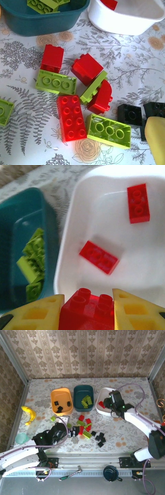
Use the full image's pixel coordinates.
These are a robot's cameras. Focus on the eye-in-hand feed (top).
Straight-line range from the fingertips to the dark teal tub near (47, 18): 20 cm.
From the end effector fingertips to the loose legos near (70, 92) it is 17 cm.
